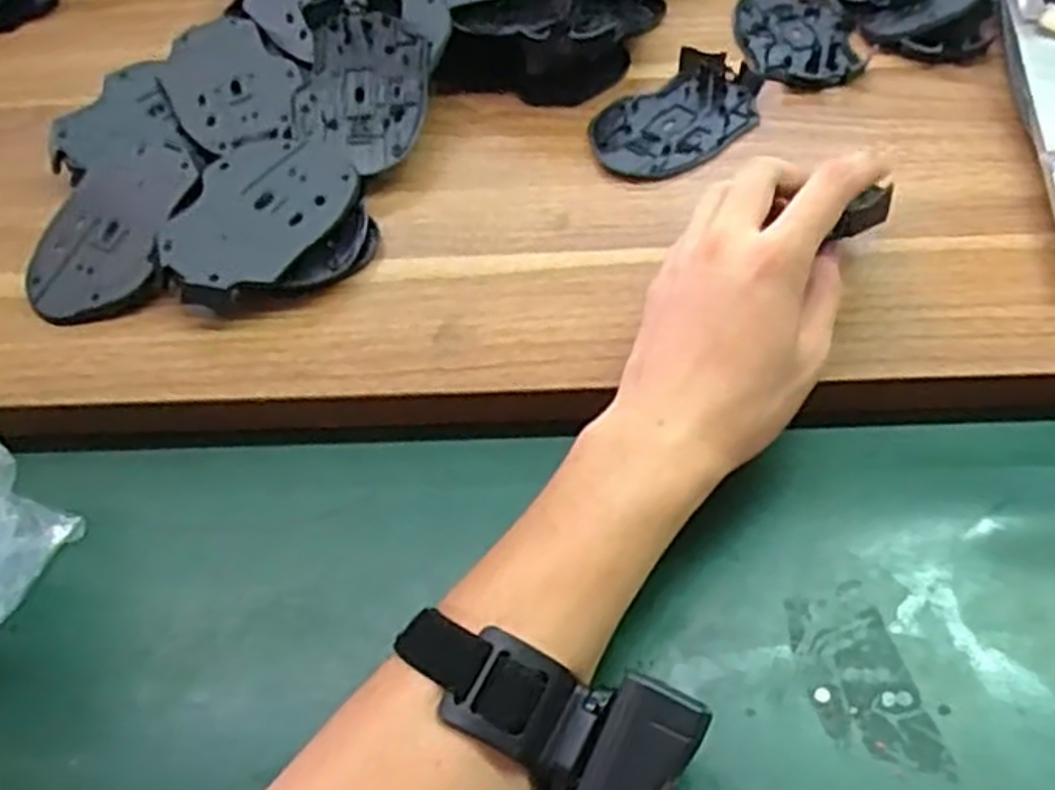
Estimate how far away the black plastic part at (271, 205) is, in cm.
47.5
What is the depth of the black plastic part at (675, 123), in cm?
54.2
